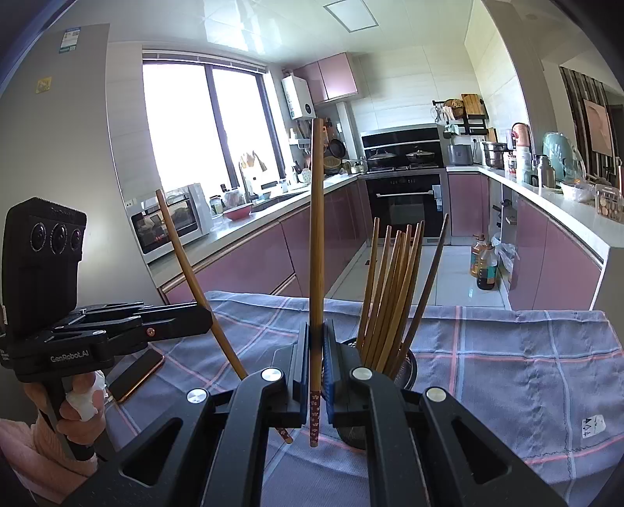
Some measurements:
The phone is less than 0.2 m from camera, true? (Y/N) N
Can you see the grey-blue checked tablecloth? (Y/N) Y
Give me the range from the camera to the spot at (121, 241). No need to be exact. roughly 0.48 m
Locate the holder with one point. (405, 370)
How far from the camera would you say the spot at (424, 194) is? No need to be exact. roughly 2.03 m
